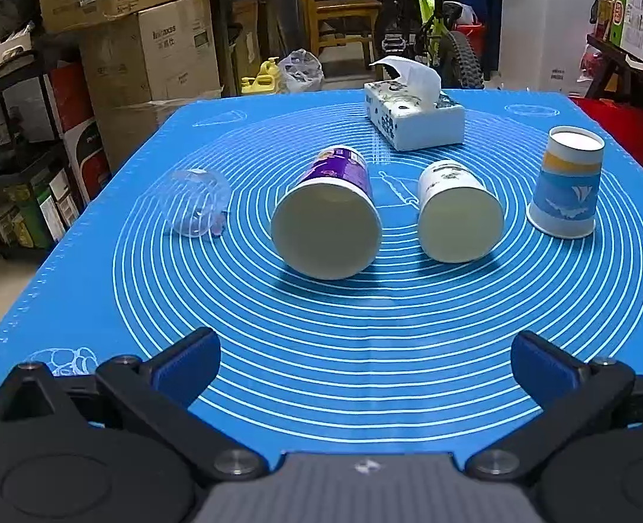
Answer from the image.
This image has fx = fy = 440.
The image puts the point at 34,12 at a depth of 34.4 inches.
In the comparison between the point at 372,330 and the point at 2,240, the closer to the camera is the point at 372,330.
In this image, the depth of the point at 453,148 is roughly 19.8 inches.
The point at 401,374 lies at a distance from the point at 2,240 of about 54.9 inches.
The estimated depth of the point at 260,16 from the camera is 69.3 inches.
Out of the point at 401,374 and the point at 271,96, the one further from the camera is the point at 271,96.
